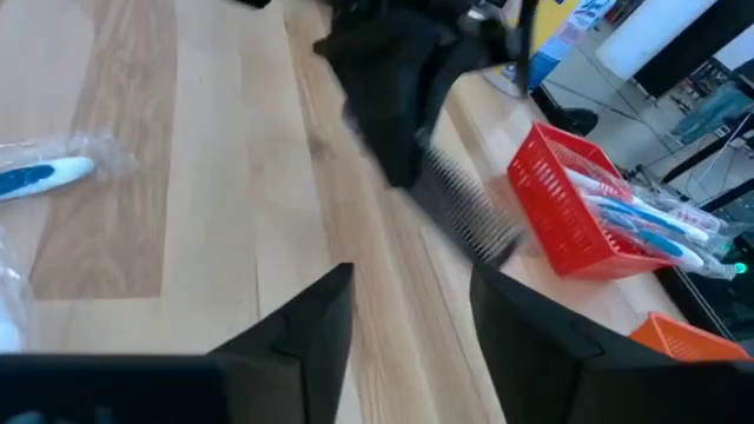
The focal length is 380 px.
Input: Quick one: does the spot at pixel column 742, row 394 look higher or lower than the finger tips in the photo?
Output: Lower.
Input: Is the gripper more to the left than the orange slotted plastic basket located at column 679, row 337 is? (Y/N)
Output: Y.
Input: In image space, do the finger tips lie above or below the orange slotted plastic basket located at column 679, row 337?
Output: Above.
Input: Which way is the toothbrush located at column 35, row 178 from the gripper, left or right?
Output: Left.
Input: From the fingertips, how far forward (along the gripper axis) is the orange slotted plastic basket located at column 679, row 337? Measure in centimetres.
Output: ~12.7 centimetres.
